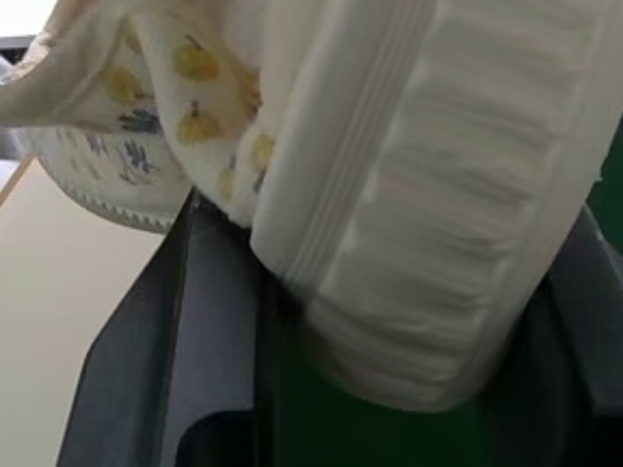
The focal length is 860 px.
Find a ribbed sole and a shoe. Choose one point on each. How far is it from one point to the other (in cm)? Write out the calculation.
Ribbed sole: pixel (468, 70), depth ≈ 6.1 cm
Shoe: pixel (353, 14), depth ≈ 6.0 cm
Offset across the image ≈ 0.9 cm
Depth offset = 6.1 - 6.0 = 0.1 cm
Distance = √(offset across the image² + depth offset²) = √(0.9² + 0.1²) = 0.9 cm
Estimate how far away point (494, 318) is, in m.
0.06
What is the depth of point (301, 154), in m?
0.06
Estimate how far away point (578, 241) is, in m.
0.07
